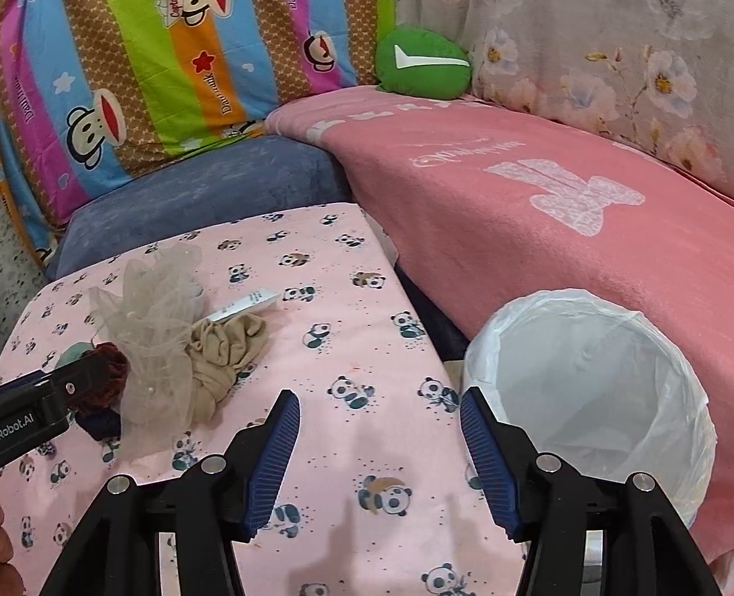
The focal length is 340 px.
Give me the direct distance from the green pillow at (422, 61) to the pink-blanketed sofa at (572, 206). Straight line: 93.4 cm.
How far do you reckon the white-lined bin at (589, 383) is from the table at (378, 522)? I'd say 30.5 cm.
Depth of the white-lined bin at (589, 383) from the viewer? Roughly 34.2 cm from the viewpoint.
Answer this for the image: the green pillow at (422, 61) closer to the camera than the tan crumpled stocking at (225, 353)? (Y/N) N.
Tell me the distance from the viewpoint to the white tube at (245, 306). 29.8 cm from the camera.
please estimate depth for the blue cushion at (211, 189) I'd estimate 68.5 cm.
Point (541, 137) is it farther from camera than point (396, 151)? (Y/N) Y.
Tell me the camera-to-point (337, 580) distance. It's roughly 15.9 cm from the lens.
